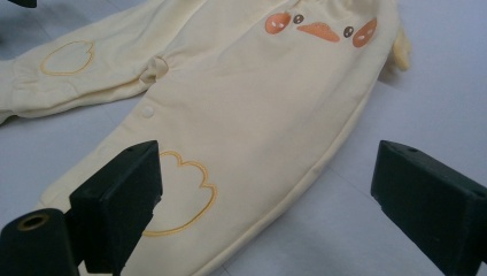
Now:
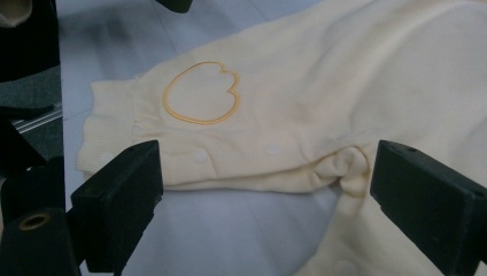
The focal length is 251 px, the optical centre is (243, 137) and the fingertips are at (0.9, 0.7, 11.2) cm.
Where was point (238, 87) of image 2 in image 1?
[93, 49]
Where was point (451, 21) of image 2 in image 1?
out of view
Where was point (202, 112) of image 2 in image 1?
[69, 67]
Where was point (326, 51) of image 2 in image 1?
[152, 19]
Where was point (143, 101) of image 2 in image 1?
[21, 67]
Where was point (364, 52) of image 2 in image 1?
[176, 15]
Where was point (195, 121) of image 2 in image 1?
[65, 73]
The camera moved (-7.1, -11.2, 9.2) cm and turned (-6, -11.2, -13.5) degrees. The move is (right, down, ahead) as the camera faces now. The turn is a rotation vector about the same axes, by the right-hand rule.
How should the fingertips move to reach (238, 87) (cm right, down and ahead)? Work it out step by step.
Same point in image 1: (93, 49)
Lens distortion: small
Corrected for the turn = (93, 49) rotated by (6, 11.2, 13.5) degrees = (173, 1)
Disparity in y = 1 - 87 = -86 px
Pixels from centre = 1 - 137 = -136 px
Depth = (focal length × move down - pixels from centre × move ahead) / disparity = (251 × (-11.2) - (-136) × 9.2) / (-86) = (-2811.2 - (-1251.2)) / (-86) = -1560 / (-86) = 18.1 cm
Right of the camera = (x - centre x) × depth / focal length = (238 - 243) × 18.1 / 251 = -0.4 cm
Down from the camera = (y - centre y) × depth / focal length = (87 - 137) × 18.1 / 251 = -3.6 cm
From the fingertips = (right, down, depth) - fingertips = (-0.4, -3.6, 18.1) - (0.9, 0.7, 11.2) = (-1.3, -4.3, 6.9) cm
Between the fingers? no
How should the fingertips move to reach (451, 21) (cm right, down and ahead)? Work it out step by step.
Same point in image 1: out of view, so can't triangulate
Depth by eye ≈ 17.7 cm
Right of the camera ≈ 14.9 cm
Down from the camera ≈ -8.3 cm
From the fingertips = (right, down, depth) - fingertips = (14.9, -8.3, 17.7) - (0.9, 0.7, 11.2) = (14.0, -9.0, 6.5) cm
Between the fingers? no
